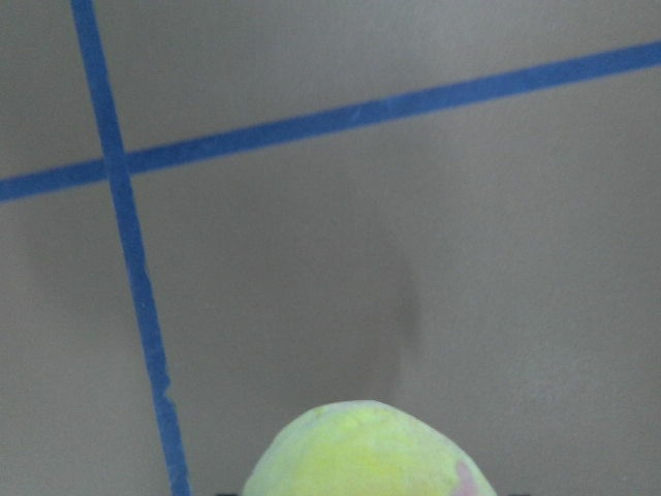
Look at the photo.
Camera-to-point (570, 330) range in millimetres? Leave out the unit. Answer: 209
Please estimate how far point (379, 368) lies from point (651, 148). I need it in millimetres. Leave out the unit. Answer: 151
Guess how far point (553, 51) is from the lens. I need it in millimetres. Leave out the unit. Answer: 202
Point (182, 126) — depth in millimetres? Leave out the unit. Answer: 212
